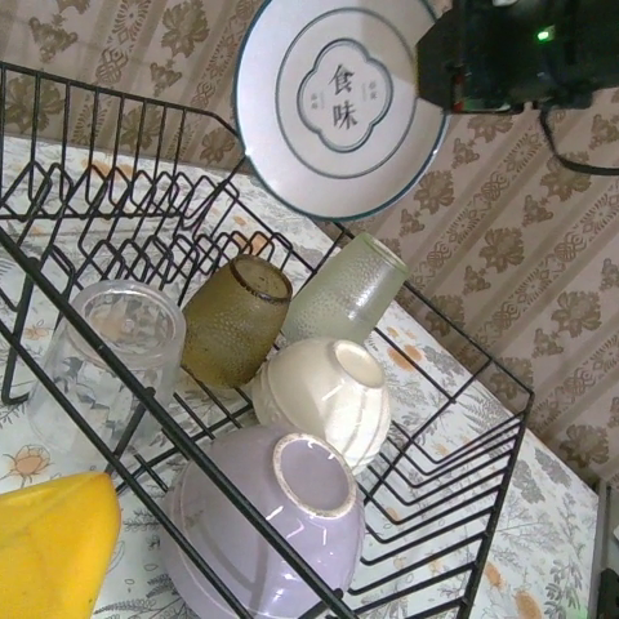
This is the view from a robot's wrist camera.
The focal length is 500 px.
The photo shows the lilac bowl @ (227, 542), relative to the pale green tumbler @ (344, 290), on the left.
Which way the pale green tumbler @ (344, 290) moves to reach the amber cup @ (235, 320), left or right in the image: left.
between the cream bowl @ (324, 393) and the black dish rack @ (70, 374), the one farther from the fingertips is the cream bowl.
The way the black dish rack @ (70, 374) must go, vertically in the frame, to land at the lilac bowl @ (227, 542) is down.
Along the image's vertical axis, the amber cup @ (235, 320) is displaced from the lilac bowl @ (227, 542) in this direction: up.
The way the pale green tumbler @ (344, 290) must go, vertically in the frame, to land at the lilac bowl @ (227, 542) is down.
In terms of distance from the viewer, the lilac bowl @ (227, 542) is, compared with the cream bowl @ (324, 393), closer.
